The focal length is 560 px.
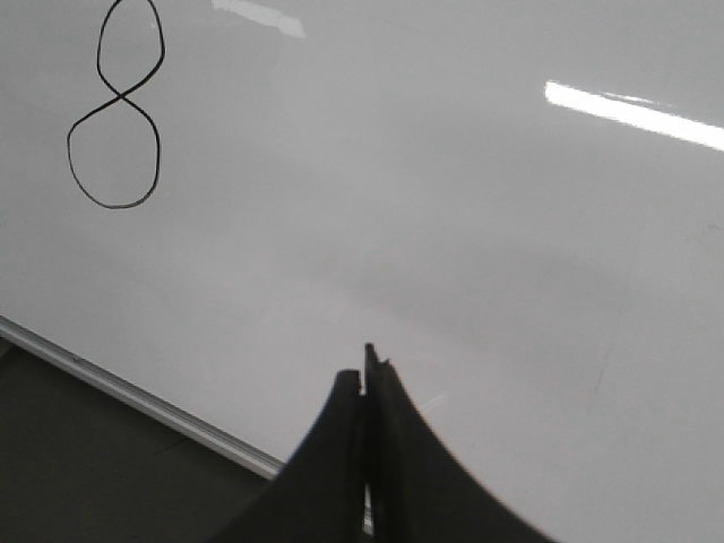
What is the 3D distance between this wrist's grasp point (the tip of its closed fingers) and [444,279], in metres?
0.219

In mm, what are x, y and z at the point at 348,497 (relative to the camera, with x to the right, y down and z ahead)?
(-1, 30, 70)

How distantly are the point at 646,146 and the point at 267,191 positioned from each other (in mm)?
218

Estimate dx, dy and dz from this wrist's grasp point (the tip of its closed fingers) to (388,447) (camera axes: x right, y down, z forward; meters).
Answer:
(0.001, -0.004, -0.034)

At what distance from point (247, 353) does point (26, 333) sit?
21.8cm

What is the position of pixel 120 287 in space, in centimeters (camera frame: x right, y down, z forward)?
(-18.2, 2.3, 42.9)

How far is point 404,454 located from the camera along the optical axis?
80 mm

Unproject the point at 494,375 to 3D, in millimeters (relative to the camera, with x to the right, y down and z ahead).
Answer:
(81, 69, 331)

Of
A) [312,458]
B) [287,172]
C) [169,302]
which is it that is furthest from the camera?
[169,302]

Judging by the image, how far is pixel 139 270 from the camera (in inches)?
16.45

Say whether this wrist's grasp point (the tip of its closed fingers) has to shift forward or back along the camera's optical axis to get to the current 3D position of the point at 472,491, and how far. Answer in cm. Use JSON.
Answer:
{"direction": "back", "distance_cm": 4.6}

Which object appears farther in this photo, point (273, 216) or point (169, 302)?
point (169, 302)

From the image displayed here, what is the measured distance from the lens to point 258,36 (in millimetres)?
340

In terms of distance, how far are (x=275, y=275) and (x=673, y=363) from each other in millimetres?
238

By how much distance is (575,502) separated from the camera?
1.087 feet

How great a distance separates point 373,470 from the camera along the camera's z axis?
0.294 feet

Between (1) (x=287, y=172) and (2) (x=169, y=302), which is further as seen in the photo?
(2) (x=169, y=302)

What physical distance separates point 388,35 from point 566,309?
18.0cm

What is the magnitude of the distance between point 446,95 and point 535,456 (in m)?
0.217

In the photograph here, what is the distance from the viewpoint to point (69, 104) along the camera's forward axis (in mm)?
406

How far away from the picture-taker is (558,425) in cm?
32.4

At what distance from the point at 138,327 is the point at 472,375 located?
10.12 inches

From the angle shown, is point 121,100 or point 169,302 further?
point 169,302

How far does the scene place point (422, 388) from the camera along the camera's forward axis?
352 mm

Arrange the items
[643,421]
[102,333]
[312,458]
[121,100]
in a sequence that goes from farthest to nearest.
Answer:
[102,333] → [121,100] → [643,421] → [312,458]

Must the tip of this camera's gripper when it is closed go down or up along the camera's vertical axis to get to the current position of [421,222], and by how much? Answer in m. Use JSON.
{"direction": "up", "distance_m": 0.053}

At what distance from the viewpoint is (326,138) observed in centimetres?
33.8
